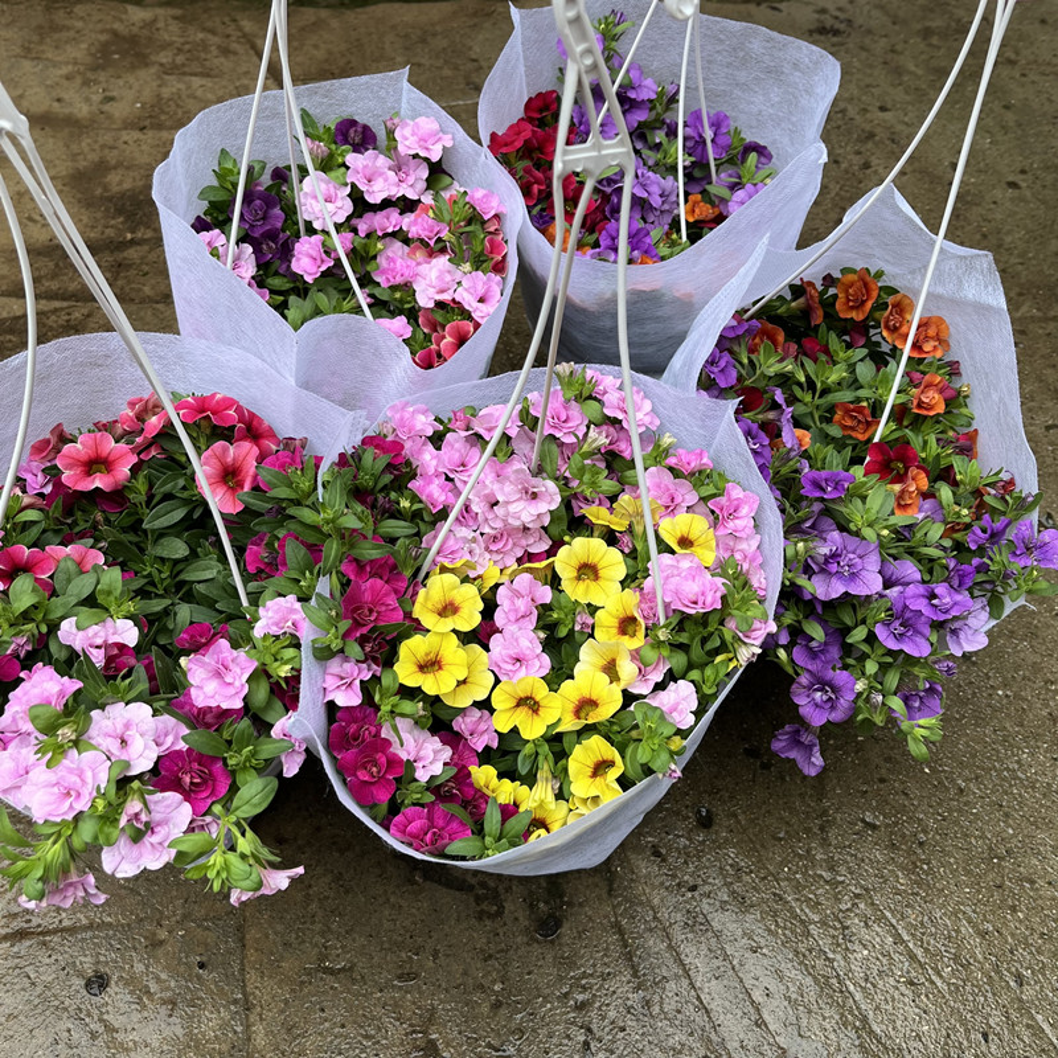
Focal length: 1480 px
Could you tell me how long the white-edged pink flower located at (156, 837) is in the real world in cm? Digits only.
6
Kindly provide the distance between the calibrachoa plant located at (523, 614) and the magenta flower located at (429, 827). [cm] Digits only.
14
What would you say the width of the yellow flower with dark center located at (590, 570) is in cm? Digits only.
4
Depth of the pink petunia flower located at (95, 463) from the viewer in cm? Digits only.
95
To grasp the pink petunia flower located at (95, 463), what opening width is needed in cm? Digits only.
5
